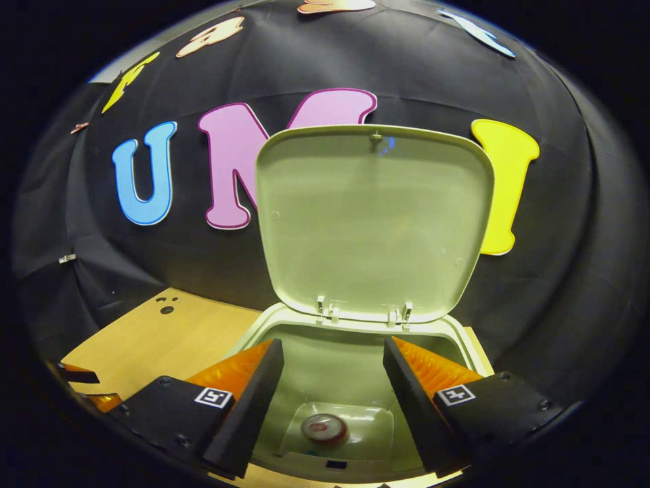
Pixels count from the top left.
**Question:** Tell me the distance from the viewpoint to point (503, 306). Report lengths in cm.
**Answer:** 40.7cm from the camera.

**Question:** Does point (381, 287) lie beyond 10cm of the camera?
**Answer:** Yes

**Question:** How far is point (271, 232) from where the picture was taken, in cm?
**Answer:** Roughly 18.3cm.

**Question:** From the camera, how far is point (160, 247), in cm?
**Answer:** About 53.8cm from the camera.

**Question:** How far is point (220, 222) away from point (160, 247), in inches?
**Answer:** Estimated: 12.2in.

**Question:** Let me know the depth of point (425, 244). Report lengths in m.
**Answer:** 0.160m, roughly.

